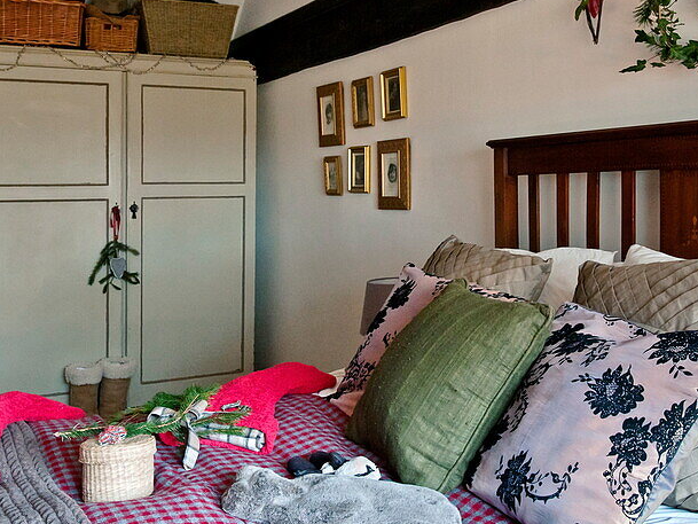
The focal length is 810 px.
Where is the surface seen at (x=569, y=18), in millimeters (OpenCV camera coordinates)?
(638, -705, 2316)

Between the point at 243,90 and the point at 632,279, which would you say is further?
the point at 243,90

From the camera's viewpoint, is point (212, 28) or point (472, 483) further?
point (212, 28)

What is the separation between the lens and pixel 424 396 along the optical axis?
151cm

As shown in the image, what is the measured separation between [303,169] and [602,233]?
6.23 ft

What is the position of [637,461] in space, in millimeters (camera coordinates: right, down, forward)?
(428, 294, 1230)

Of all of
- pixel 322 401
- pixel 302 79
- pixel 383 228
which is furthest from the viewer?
pixel 302 79

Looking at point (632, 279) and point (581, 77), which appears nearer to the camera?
point (632, 279)

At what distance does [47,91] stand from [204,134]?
76 cm

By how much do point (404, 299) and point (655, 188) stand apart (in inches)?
27.9

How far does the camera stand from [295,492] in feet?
4.43

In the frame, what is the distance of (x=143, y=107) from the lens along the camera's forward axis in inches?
150

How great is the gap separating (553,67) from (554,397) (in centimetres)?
132

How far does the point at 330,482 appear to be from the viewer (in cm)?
137

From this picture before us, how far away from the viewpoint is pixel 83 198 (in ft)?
12.2

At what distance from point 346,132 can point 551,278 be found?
64.6 inches

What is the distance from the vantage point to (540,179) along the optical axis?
2.43 meters

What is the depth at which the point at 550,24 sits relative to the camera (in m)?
2.38

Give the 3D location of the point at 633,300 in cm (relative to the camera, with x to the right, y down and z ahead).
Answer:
(54, 7, 157)

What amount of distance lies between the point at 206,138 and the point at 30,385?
141 cm

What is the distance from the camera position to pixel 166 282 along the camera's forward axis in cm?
393

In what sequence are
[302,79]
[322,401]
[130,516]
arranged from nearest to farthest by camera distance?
[130,516]
[322,401]
[302,79]

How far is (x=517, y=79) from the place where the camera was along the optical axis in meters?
2.51
